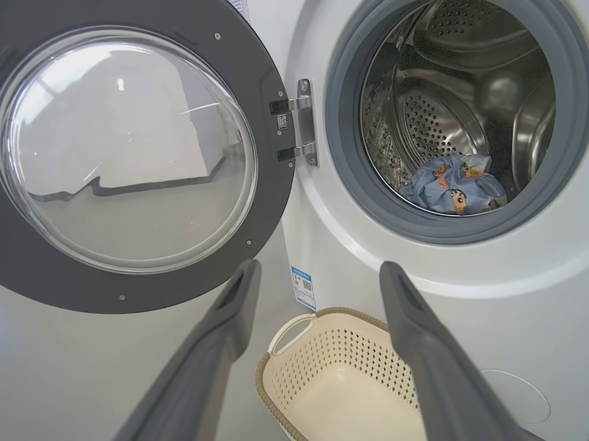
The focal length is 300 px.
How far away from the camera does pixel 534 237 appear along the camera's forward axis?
32.4 cm

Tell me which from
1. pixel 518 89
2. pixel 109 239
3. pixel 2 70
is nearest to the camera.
pixel 2 70

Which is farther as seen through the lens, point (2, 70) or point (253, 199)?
point (253, 199)

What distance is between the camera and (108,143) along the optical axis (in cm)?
34.5

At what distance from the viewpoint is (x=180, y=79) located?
1.173 ft

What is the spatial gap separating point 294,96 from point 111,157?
0.271 meters

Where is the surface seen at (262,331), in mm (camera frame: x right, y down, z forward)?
(-75, 256, 698)

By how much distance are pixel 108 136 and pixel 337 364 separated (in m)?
0.531

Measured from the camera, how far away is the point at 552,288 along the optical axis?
315 mm

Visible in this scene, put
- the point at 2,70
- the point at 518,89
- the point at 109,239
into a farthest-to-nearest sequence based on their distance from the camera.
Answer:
the point at 518,89 > the point at 109,239 > the point at 2,70

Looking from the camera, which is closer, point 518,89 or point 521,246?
point 521,246

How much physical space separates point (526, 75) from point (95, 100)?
68.9 centimetres

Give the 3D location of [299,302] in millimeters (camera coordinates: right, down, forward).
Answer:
(12, 201, 740)

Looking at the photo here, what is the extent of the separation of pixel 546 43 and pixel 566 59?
0.88 inches

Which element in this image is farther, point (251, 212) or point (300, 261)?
point (300, 261)

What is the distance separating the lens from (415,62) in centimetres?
59.3

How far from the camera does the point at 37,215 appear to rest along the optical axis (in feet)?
1.118

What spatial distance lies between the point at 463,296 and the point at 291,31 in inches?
17.20

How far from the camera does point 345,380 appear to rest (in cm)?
57.0

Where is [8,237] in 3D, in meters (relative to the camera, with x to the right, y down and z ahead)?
(-0.314, 0.019, 0.334)

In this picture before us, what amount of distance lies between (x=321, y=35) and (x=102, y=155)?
314mm

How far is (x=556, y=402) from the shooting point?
364 millimetres

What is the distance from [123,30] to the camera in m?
0.321
